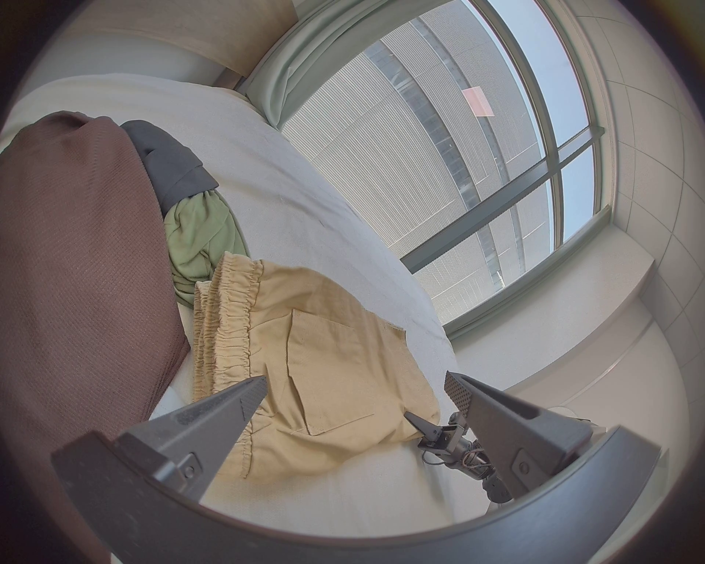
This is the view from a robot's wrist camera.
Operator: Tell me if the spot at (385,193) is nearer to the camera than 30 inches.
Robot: no
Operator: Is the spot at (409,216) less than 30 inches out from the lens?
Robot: no
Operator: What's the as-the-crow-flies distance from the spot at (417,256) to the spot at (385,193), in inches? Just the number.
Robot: 20.0
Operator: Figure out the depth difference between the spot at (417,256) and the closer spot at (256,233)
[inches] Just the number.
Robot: 42.4
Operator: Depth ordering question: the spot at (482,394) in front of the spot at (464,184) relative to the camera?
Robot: yes
